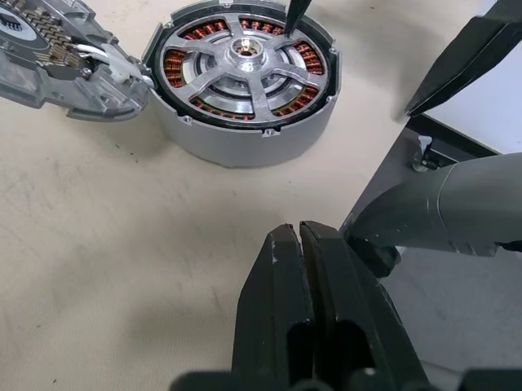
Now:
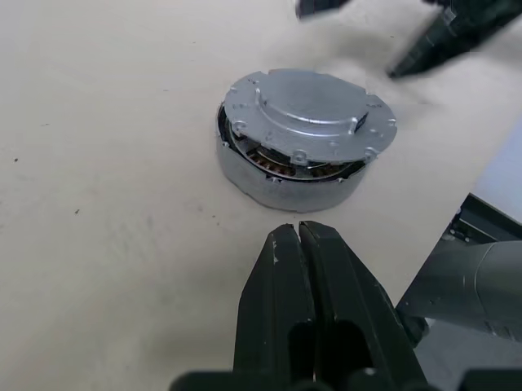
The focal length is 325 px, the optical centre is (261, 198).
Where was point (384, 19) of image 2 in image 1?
out of view
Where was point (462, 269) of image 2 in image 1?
[425, 194]
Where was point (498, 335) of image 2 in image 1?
[461, 252]
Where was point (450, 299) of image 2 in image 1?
[416, 225]
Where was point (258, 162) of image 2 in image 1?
moved
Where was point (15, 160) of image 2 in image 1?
out of view
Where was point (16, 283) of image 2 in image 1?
out of view
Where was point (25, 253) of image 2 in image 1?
out of view
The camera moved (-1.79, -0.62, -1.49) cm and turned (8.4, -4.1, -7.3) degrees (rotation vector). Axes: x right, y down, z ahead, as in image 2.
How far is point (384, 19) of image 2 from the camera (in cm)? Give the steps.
Match in image 1: out of view, so can't triangulate
Estimated depth ≈ 30.1 cm
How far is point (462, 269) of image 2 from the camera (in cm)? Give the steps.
Match in image 1: (425, 194)
Lens distortion: small
Without the rotation = (425, 194) rotated by (-8.4, 4.1, 7.3) degrees = (454, 266)
Shift in x = 454 - 462 = -8 px, too small to triangulate
Estimated depth ≈ 33.9 cm
